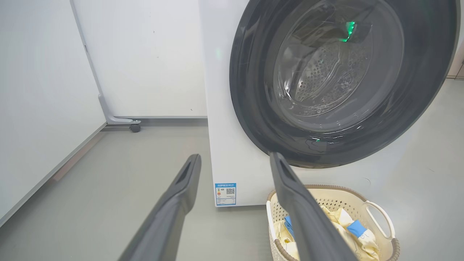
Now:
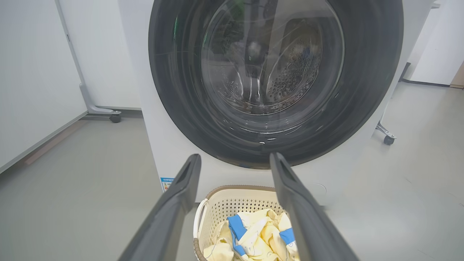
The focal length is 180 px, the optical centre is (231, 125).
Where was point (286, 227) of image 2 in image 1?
[348, 221]
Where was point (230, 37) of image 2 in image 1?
[297, 46]
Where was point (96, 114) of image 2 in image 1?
[116, 124]
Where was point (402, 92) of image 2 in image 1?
hidden
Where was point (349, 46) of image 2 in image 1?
[409, 51]
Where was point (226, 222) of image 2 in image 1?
[282, 221]
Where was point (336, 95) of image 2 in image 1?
[393, 96]
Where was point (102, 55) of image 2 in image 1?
[122, 64]
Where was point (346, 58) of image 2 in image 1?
[404, 63]
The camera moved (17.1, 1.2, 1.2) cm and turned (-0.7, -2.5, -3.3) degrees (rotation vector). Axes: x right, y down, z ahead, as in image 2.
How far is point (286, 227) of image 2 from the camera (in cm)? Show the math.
Match in image 1: (348, 221)
Lens distortion: small
Corrected for the turn = (348, 221) rotated by (0.7, 2.5, 3.3) degrees = (353, 228)
Shift in x = 353 − 286 = 67 px
Pixels from centre = 353 − 231 = 122 px
Depth = (focal length × move right − pixels from centre × move ahead) / shift = (180 × 17.1 − 122 × 1.2) / 67 = (3078 − 146.4) / 67 = 2931.6 / 67 = 43.8 cm
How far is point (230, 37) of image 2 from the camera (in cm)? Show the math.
Match in image 1: (297, 46)
Lens distortion: small
Corrected for the turn = (297, 46) rotated by (0.7, 2.5, 3.3) degrees = (311, 46)
Shift in x = 311 − 230 = 81 px
Pixels from centre = 311 − 231 = 80 px
Depth = (focal length × move right − pixels from centre × move ahead) / shift = (180 × 17.1 − 80 × 1.2) / 81 = (3078 − 96) / 81 = 2982 / 81 = 36.8 cm
